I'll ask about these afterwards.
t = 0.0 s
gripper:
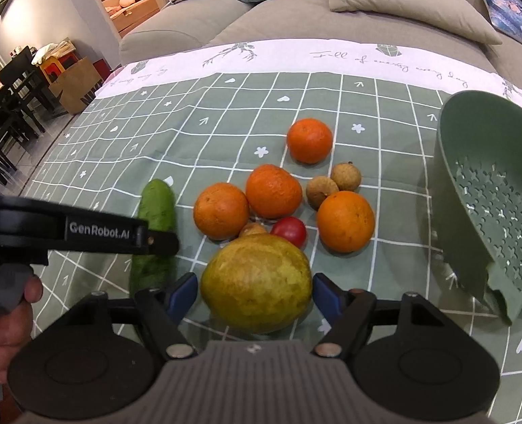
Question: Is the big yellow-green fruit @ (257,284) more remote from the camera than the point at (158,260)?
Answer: No

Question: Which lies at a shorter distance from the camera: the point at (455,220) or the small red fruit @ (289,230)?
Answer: The point at (455,220)

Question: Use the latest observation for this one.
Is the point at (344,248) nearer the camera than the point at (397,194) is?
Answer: Yes

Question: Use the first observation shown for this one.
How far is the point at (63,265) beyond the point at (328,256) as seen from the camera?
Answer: About 50 millimetres

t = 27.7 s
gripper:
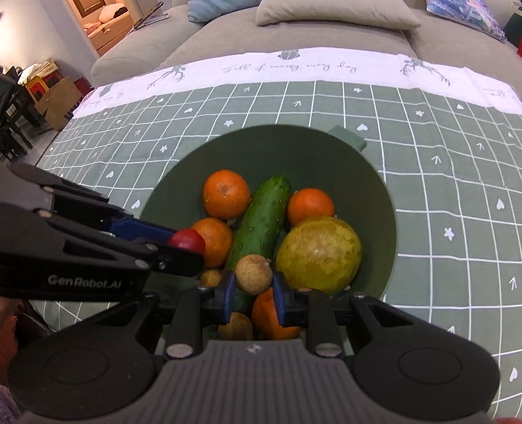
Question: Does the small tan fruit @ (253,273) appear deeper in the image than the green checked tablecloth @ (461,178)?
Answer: No

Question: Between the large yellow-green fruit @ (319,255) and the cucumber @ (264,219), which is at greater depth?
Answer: The cucumber

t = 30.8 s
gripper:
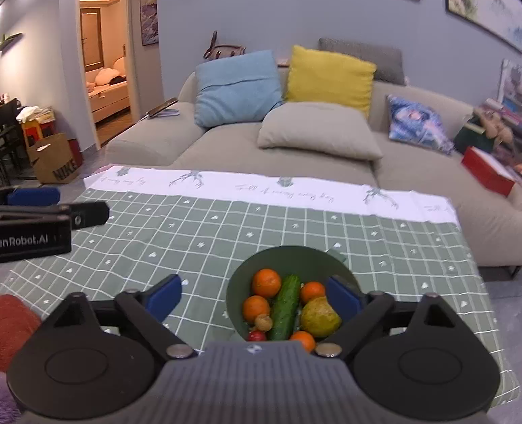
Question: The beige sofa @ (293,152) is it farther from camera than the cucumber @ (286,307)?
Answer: Yes

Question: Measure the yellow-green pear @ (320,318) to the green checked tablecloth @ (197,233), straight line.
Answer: About 326 millimetres

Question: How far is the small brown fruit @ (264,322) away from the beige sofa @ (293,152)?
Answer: About 651 millimetres

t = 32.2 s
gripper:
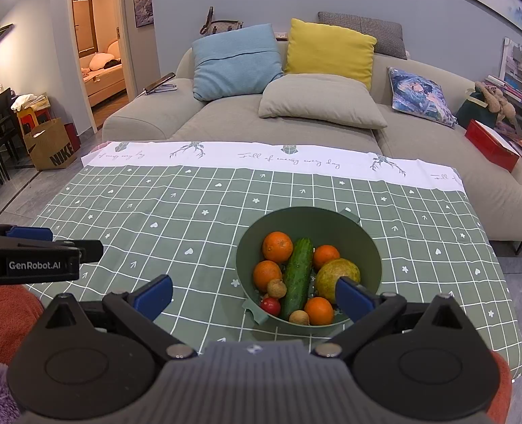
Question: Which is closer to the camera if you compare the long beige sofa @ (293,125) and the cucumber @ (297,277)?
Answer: The cucumber

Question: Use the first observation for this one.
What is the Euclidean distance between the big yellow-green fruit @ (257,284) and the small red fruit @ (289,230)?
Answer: About 71 millimetres

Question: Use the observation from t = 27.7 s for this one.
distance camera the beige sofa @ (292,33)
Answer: About 506 millimetres

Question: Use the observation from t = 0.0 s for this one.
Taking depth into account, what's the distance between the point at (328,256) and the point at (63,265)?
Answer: About 295 millimetres

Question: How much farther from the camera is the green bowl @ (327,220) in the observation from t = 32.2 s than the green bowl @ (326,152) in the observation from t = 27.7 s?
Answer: 175 millimetres

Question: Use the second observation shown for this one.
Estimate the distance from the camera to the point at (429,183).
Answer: About 236 millimetres

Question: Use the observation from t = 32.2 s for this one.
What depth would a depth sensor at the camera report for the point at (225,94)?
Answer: About 1065 millimetres

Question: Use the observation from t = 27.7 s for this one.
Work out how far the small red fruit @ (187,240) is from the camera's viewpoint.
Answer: About 168 millimetres

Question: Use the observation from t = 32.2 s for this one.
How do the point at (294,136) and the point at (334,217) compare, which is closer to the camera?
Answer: The point at (334,217)

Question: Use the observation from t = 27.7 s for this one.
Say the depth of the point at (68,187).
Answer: About 136 millimetres

